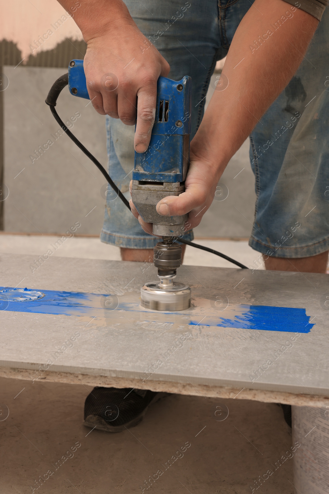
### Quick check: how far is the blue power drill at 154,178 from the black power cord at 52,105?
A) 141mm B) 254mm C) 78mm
B) 254mm

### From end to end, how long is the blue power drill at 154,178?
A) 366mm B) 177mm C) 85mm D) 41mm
A) 366mm

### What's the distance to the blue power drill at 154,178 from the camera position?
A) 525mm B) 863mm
B) 863mm

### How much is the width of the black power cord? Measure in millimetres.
7mm

